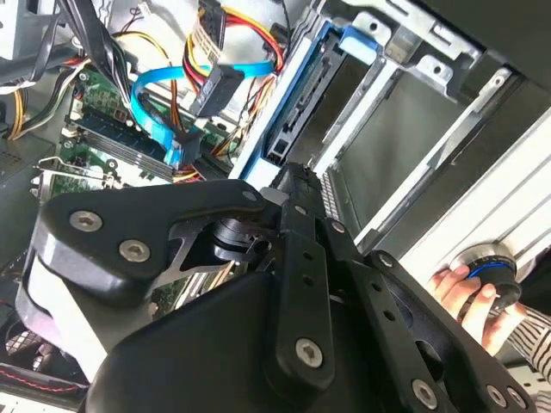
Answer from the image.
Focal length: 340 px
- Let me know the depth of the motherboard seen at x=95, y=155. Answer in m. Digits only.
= 0.335
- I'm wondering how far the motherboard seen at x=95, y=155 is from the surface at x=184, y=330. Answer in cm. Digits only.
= 32.4
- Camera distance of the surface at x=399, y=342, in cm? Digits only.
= 7.6
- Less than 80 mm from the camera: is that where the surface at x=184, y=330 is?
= Yes.
